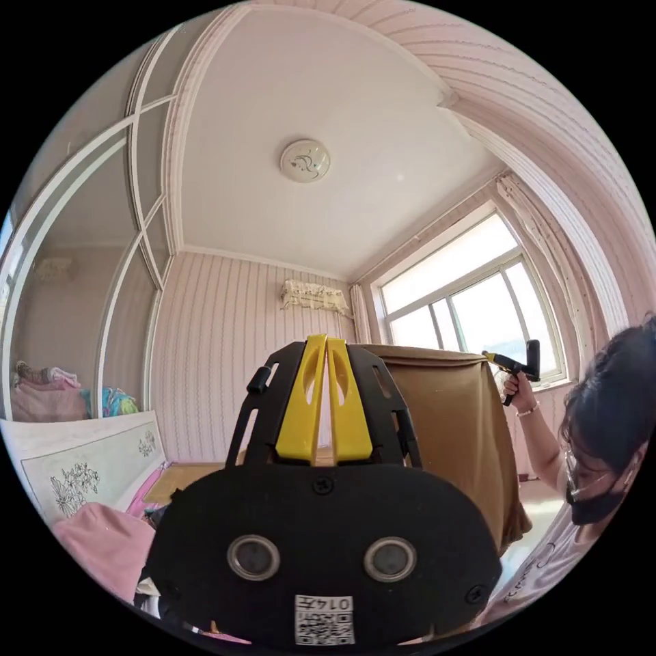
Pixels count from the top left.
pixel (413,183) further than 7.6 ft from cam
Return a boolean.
False
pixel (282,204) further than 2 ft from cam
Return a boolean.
True
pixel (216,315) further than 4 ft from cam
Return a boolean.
True
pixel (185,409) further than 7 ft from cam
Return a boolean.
False
